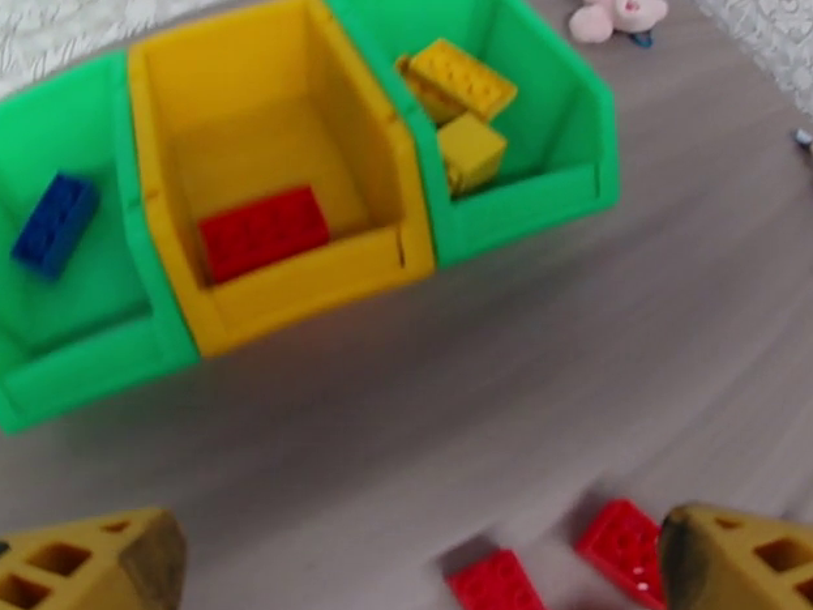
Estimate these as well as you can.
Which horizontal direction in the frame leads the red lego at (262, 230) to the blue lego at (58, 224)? left
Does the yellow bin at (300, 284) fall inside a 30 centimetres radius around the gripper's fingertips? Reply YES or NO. YES
